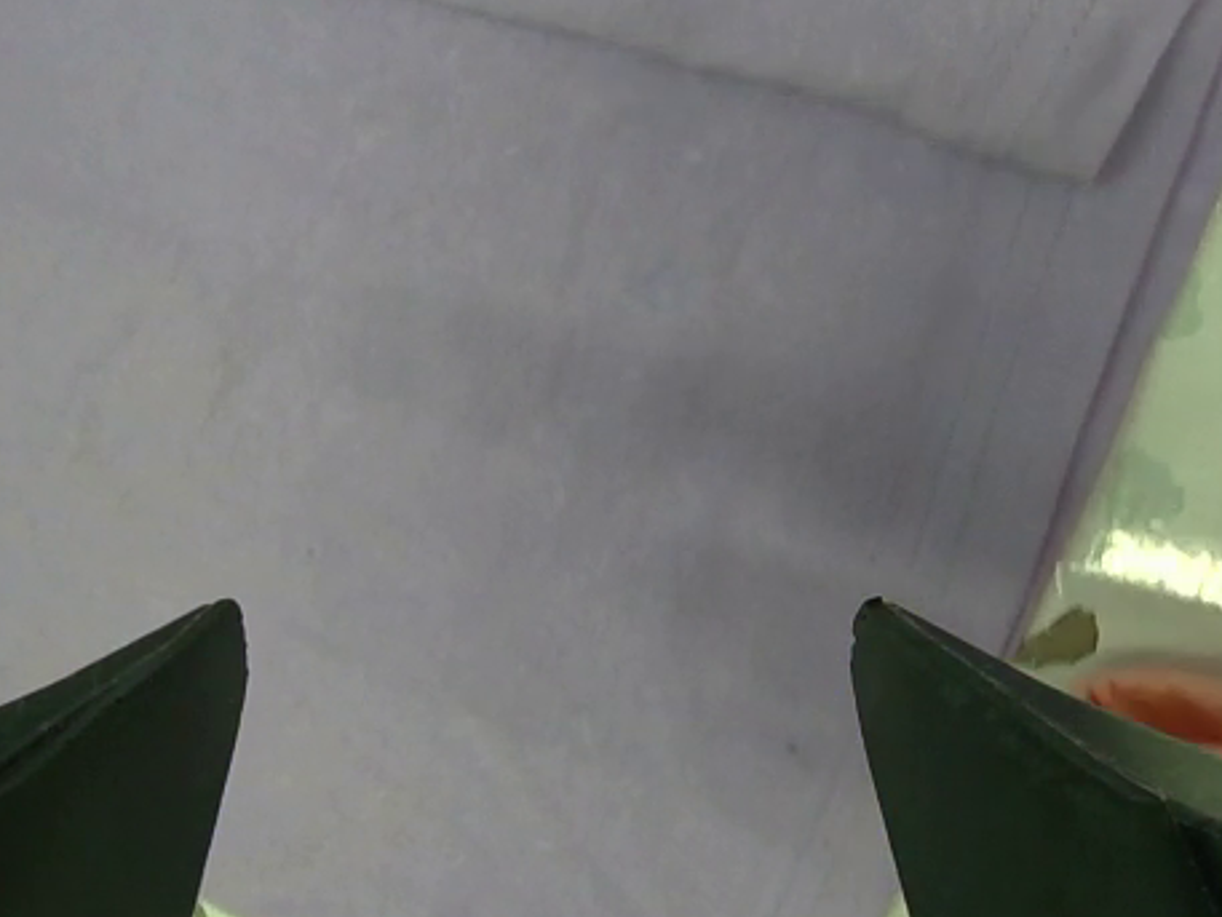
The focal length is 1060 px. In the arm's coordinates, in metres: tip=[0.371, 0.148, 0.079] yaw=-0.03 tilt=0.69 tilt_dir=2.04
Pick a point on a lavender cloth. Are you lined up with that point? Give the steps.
Lavender cloth: at (135, 284)
Spot straight below the gripper: (673, 504)
Gap right in the picture ~ -0.127 m
Gap up in the picture ~ 0.039 m
Picture right, in the arm's axes = (cos(yaw), sin(yaw)) = (cos(-0.03), sin(-0.03)) = (1.000, -0.030)
Picture up, in the arm's axes = (-sin(yaw), cos(yaw)) = (0.030, 1.000)
Move = gap right * picture right + gap up * picture up = -0.127 * (1.000, -0.030) + 0.039 * (0.030, 1.000) = (-0.126, 0.043) m
New position = tip + move = (0.371, 0.148) + (-0.126, 0.043) = (0.245, 0.191) m
Length of the move = sqrt((-0.126)**2 + 0.043**2) = 0.133 m
Lined up (within 0.02 m)? 0.133 >= 0.02, so no
